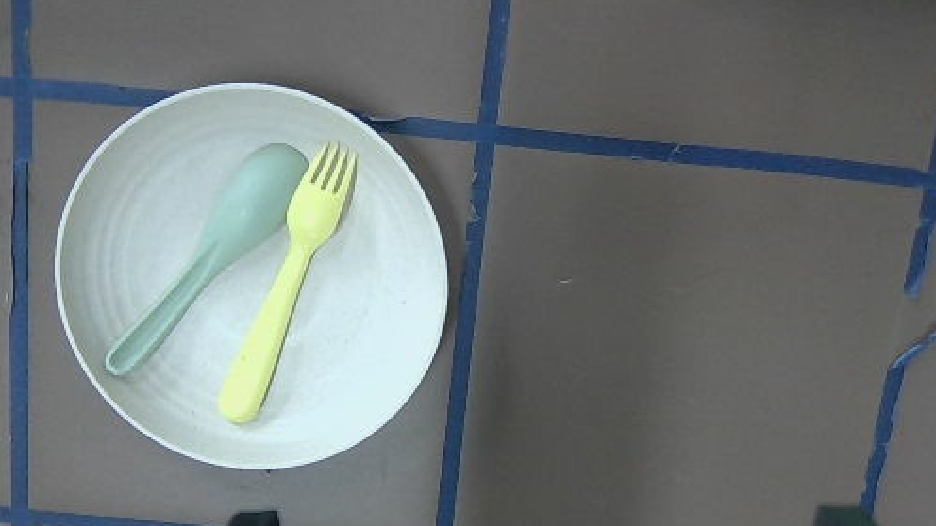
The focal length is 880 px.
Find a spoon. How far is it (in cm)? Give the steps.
Pixel: (250, 208)
Endpoints: (146, 358), (291, 150)
Size in the image = √((291 - 146)² + (358 - 150)²) = 254 px
True size ≈ 13.4 cm
Distance = focal length × true size / size in the image = 880 × 13.4 / 254 = 46.4 cm
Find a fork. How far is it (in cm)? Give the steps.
Pixel: (321, 197)
Endpoints: (228, 417), (342, 146)
Size in the image = √((342 - 228)² + (417 - 146)²) = 294 px
True size ≈ 15.5 cm
Distance = focal length × true size / size in the image = 880 × 15.5 / 294 = 46.4 cm
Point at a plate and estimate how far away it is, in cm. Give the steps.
Pixel: (363, 340)
Endpoints: (55, 276), (446, 276)
Size in the image = 446 - 55 = 391 px
True size ≈ 19.6 cm
Distance = focal length × true size / size in the image = 880 × 19.6 / 391 = 44.1 cm
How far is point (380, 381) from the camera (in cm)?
46.7
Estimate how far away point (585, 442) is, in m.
0.489
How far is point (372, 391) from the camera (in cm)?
46.9
